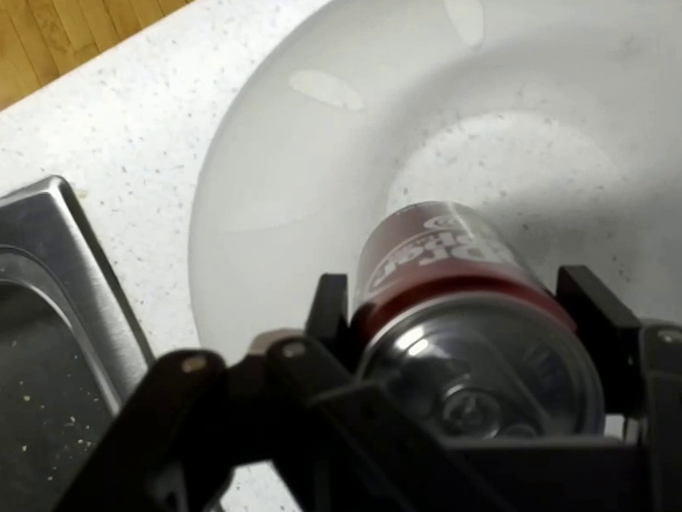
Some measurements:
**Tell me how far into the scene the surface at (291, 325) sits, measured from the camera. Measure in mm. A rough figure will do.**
The depth is 261 mm.

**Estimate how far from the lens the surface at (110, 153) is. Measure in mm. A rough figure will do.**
Looks like 311 mm.

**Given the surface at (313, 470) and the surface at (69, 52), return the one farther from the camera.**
The surface at (69, 52) is deeper.

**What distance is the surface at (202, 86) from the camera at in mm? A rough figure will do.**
The camera is 286 mm from the surface at (202, 86).

